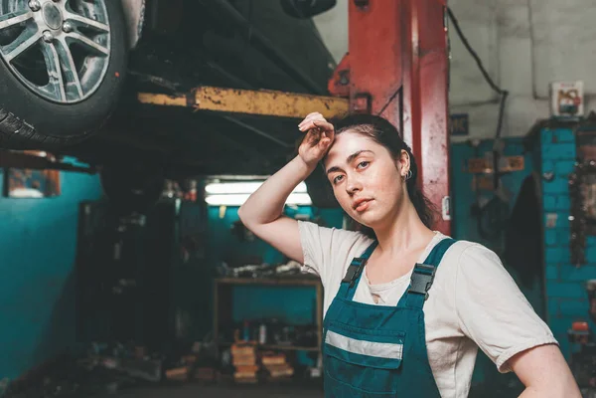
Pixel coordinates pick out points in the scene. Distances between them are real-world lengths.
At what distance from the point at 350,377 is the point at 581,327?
384 centimetres

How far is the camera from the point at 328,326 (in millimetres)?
1339

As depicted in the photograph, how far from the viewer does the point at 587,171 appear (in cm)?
433

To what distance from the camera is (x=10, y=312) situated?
4.74 metres

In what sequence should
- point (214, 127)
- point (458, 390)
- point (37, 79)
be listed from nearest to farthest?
point (458, 390)
point (37, 79)
point (214, 127)

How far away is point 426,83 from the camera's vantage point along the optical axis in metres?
2.04

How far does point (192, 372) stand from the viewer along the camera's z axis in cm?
535

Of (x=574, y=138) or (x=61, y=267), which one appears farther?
(x=61, y=267)

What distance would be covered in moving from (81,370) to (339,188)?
5.01m

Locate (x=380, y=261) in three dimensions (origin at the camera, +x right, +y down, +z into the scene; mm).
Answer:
(253, 189, 1384)

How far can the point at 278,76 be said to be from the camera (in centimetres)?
316

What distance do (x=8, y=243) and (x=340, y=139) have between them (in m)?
4.65

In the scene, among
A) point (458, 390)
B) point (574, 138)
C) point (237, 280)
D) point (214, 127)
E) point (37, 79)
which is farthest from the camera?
point (237, 280)

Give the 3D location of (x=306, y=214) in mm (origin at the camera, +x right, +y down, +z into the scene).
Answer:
(110, 200, 5902)

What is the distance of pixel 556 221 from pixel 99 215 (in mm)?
5253

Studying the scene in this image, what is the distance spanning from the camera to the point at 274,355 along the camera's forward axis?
5414mm

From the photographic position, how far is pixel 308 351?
5.77 metres

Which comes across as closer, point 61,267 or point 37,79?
point 37,79

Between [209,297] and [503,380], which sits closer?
[503,380]

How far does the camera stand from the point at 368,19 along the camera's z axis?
2.12m

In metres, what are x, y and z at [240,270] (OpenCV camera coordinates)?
(-0.73, 0.91, 5.83)

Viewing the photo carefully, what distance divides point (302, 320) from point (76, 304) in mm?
2939

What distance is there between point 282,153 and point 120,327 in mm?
3526
